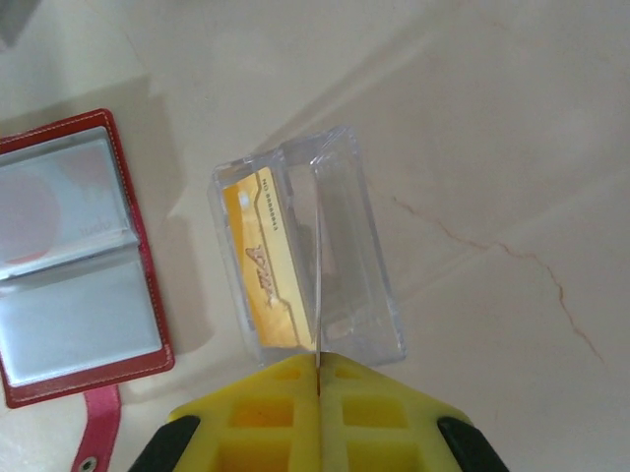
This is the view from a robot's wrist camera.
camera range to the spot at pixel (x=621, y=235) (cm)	21.7
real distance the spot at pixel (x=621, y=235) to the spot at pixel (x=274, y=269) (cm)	19.7
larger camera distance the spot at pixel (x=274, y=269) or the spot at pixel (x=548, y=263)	spot at pixel (x=548, y=263)
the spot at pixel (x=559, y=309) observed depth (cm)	21.9
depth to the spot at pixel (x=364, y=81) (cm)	22.2
